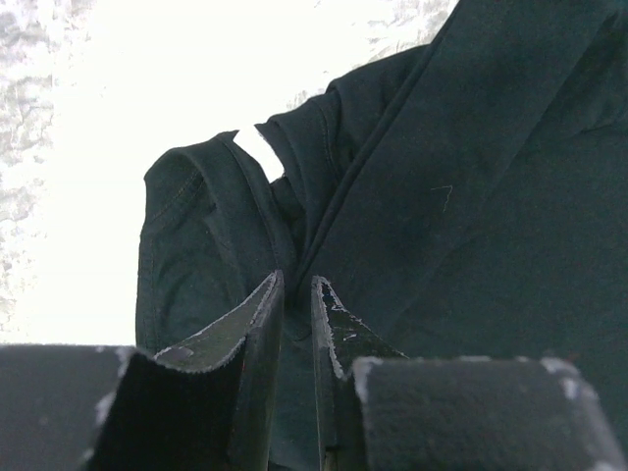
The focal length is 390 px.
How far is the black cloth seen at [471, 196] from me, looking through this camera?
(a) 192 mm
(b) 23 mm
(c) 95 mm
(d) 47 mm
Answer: a
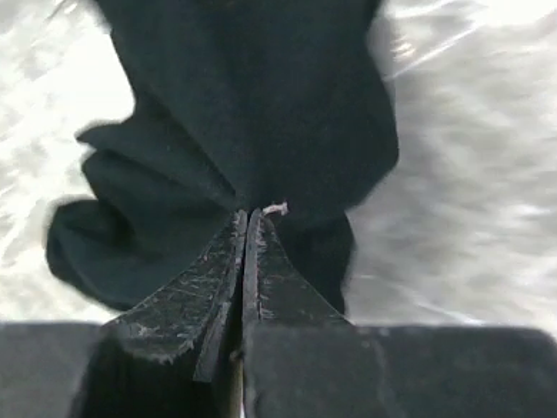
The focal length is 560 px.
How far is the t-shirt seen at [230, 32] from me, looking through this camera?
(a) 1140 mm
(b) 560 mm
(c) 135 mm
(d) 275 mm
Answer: d
